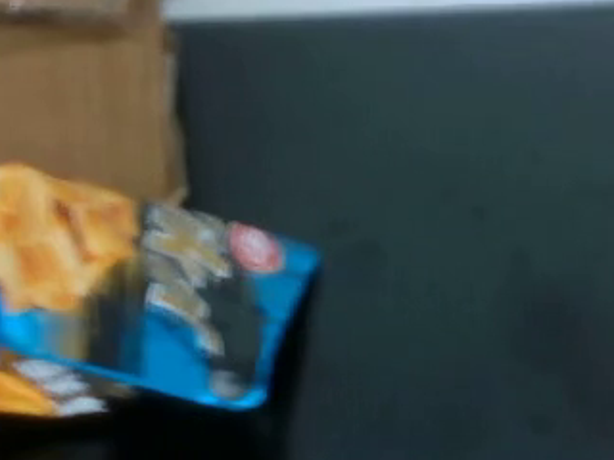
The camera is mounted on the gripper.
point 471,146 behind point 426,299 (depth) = 8 centimetres
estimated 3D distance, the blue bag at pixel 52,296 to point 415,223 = 16 centimetres
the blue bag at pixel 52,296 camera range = 36 centimetres
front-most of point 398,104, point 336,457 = point 336,457
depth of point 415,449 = 37 centimetres
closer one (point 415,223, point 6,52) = point 6,52
